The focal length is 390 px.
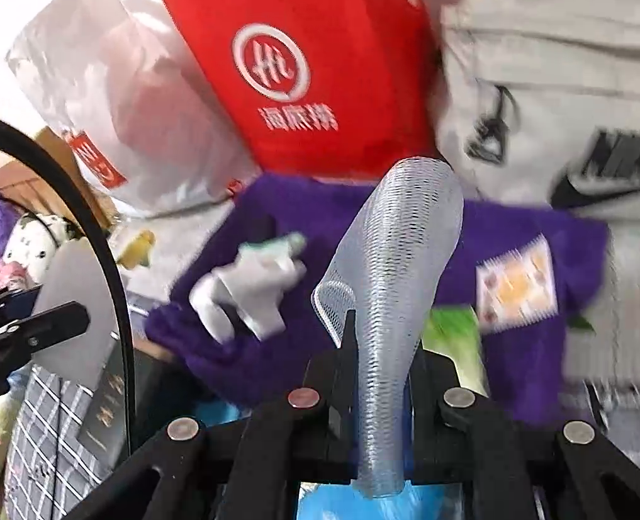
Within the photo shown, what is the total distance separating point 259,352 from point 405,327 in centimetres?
25.9

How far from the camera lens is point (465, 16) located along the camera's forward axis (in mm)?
237

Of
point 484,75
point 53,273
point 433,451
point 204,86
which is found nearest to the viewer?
point 433,451

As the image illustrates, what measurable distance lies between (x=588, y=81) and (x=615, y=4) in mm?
77

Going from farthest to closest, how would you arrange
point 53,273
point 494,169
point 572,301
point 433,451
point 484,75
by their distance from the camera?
point 494,169 → point 484,75 → point 572,301 → point 53,273 → point 433,451

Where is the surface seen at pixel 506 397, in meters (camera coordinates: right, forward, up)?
(0.120, 0.227, -0.095)

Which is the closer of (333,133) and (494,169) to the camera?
(494,169)

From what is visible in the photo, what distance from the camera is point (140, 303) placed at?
0.418 m

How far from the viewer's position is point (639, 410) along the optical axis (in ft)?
0.574

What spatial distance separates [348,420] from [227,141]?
45.4 cm

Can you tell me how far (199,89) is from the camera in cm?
45.9

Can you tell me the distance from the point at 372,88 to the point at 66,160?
36.40 inches

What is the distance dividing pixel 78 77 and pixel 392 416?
459mm

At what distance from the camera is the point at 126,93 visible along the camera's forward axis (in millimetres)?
373

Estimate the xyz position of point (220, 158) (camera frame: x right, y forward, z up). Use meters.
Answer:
(-0.130, 0.476, 0.126)

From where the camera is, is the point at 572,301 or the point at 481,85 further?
the point at 481,85

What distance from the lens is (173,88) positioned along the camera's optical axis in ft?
1.385

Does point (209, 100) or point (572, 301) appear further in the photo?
point (209, 100)

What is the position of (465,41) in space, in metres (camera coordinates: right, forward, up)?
(0.110, 0.254, 0.172)

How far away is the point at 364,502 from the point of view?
0.181 meters

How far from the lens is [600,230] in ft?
0.830

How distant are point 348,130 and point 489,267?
0.183 metres

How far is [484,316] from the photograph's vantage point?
0.886ft
